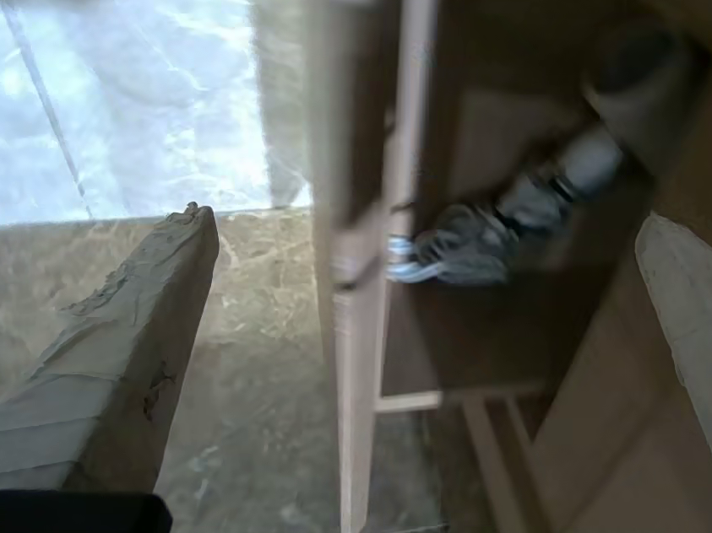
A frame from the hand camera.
Q: How far is the spot at pixel 323,510 from me, looking through this camera in millimeters? Tell me briefly.
A: Approximately 504 mm.
Q: Identify whichever of the spot at pixel 241,527 and the spot at pixel 232,158 lies farther from the camera. Tell me briefly.
A: The spot at pixel 232,158, by depth.
Q: The spot at pixel 198,51 — depth in millimeters? Answer in a sentence.
A: The depth is 588 mm.
